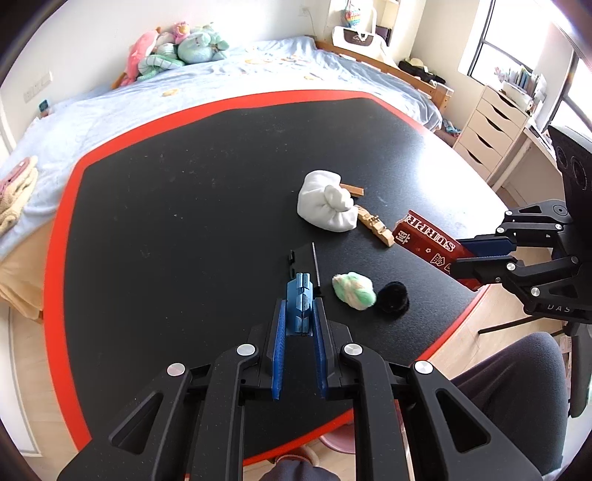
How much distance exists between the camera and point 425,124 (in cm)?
70.0

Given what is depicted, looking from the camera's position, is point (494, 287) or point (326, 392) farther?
point (494, 287)

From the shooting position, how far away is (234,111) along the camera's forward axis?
34.2 cm

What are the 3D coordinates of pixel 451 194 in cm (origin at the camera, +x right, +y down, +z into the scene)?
(23.6, -8.8, 28.9)

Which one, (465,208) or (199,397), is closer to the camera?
(199,397)

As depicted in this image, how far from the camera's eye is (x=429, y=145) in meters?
0.365

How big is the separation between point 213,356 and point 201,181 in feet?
0.630

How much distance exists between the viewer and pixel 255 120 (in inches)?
12.93

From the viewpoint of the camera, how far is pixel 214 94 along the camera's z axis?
1.739ft

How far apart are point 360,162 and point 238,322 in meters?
0.254

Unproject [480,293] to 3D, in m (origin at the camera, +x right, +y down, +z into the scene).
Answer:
(0.213, 0.050, 0.202)

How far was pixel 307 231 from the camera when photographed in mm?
219

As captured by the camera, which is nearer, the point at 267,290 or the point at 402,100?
the point at 267,290

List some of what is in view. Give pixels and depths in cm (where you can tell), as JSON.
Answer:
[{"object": "bed", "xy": [111, 111]}, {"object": "black table", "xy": [185, 207], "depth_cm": 21.9}, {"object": "carton", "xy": [429, 241], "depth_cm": 14.6}]

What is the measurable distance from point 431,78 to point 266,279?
87.00 inches

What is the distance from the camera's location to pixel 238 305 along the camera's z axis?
6.85 inches

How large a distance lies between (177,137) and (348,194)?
28.3 centimetres

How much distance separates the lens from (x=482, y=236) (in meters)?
0.141
